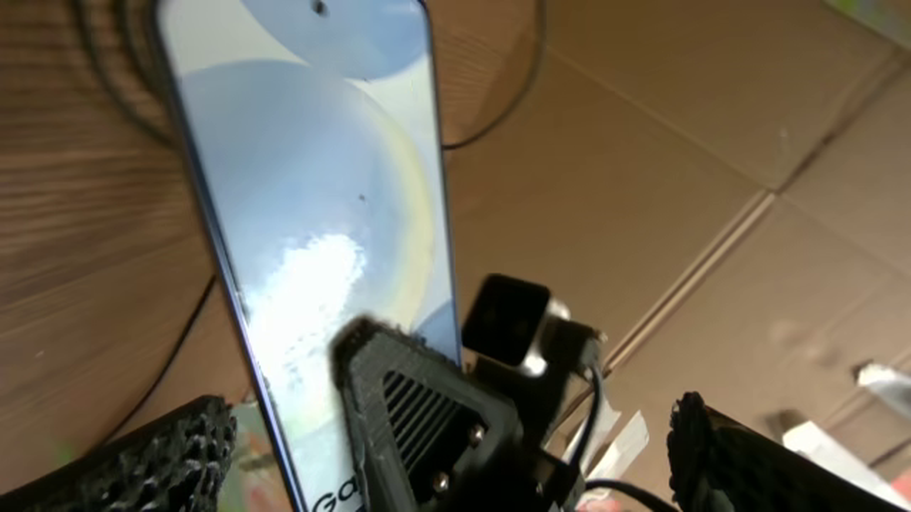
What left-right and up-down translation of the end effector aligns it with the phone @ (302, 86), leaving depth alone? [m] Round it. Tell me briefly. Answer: Approximately 0.03 metres to the left and 0.06 metres up.
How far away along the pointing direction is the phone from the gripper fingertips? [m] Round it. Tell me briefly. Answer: About 0.04 metres, forward only.
